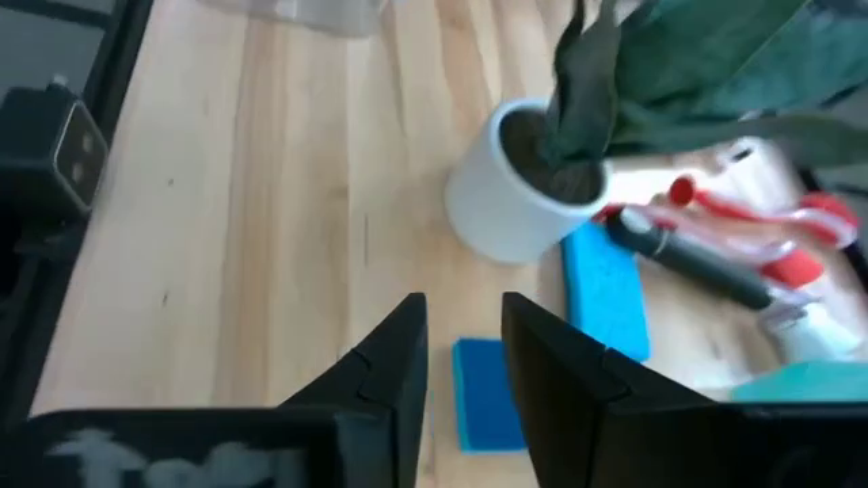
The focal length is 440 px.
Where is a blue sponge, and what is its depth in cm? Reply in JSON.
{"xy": [490, 426], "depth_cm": 25.5}
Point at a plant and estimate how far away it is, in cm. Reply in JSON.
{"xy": [703, 61], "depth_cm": 19.3}
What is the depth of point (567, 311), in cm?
32.6
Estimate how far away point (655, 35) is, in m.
0.198
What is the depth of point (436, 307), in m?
0.290
